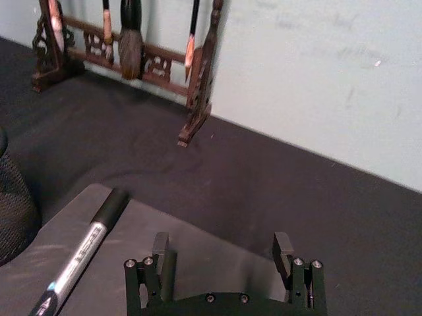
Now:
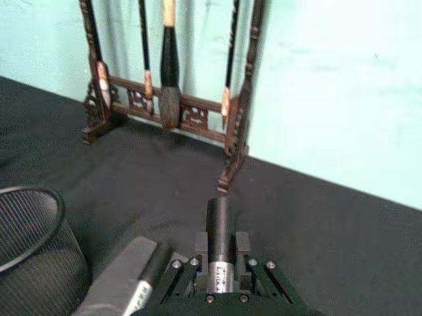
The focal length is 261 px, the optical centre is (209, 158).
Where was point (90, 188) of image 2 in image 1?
[40, 135]
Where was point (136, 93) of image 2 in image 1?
[94, 38]
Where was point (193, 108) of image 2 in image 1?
[156, 58]
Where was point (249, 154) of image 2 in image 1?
[212, 112]
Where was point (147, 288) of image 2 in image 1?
[100, 229]
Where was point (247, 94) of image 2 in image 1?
[212, 45]
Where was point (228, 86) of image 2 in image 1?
[193, 35]
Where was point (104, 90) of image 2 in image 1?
[57, 31]
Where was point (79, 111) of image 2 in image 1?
[29, 57]
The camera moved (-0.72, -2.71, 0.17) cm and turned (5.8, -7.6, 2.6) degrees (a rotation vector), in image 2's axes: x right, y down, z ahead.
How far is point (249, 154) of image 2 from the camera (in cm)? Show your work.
Match in image 1: (212, 112)
Lens distortion: small
Corrected for the turn = (212, 112) rotated by (-5.8, 7.6, -2.6) degrees = (245, 138)
Shift in y = 138 - 154 = -16 px
Pixels from centre = 138 - 158 = -20 px
Depth = (focal length × move down - pixels from centre × move ahead) / shift = (261 × (-2.71) - (-20) × 0.17) / (-16) = (-707.31 - (-3.4)) / (-16) = -703.91 / (-16) = 44.0 cm
